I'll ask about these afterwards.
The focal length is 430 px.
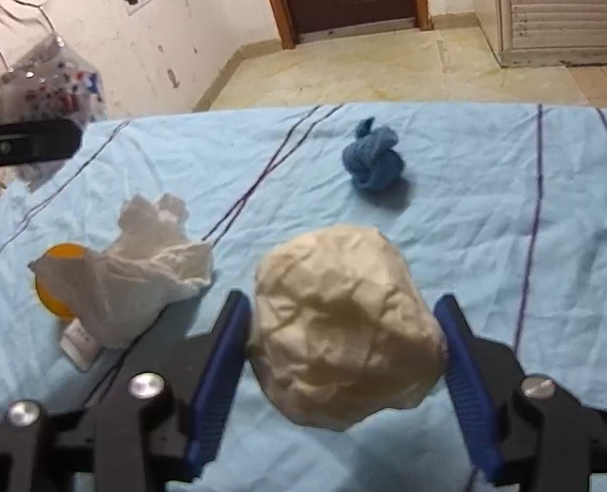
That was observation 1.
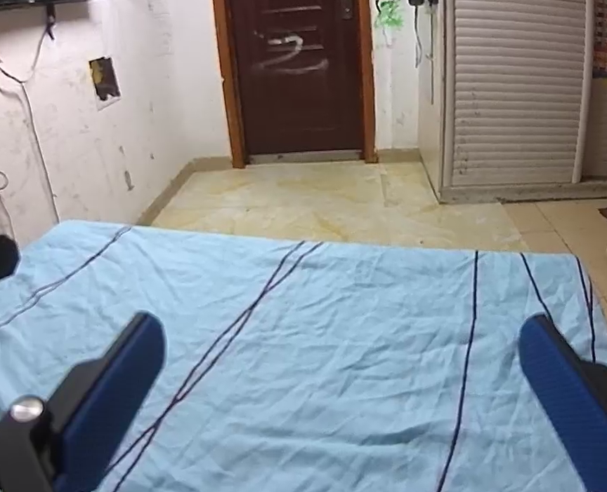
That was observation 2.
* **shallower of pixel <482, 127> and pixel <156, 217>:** pixel <482, 127>
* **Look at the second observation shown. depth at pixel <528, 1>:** 150 cm
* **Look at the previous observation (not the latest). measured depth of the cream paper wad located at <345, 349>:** 10 cm
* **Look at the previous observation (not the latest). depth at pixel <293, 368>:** 10 cm
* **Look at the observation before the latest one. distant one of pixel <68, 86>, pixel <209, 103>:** pixel <209, 103>
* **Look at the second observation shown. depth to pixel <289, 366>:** 28 cm
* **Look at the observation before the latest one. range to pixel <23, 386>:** 20 cm
